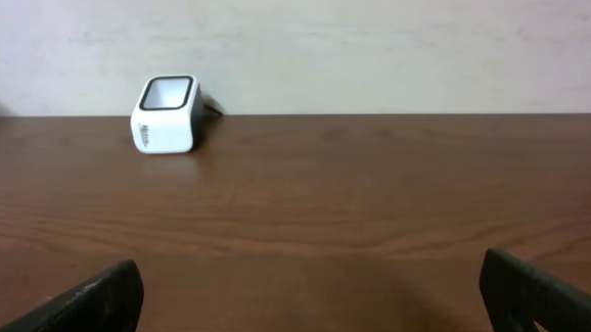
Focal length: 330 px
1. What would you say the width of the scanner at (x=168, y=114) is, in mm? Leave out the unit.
90
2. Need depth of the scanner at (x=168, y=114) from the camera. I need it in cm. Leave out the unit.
47
